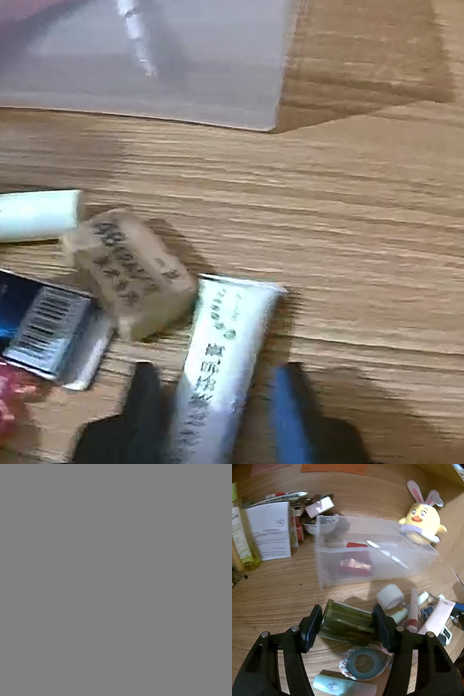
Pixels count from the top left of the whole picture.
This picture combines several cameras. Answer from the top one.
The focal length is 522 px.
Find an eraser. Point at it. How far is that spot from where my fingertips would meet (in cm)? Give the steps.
Where the fingertips would meet: pixel (217, 397), depth ≈ 12.9 cm
Eraser: pixel (131, 276), depth ≈ 14.1 cm
Ahead = object depth − fingertip depth = 14.1 − 12.9 = 1.2 cm
Right of the fingertips ≈ -2.4 cm
Down from the fingertips ≈ -3.0 cm
Total distance = √(ahead² + right² + down²) = √(1.2² + (-2.4)² + (-3.0)²) = 4.0 cm
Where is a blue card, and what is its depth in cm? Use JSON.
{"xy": [17, 318], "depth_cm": 13.9}
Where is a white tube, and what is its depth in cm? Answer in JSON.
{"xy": [223, 376], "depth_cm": 12.6}
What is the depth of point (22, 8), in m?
0.167
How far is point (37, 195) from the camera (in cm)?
15.8
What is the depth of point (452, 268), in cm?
15.3
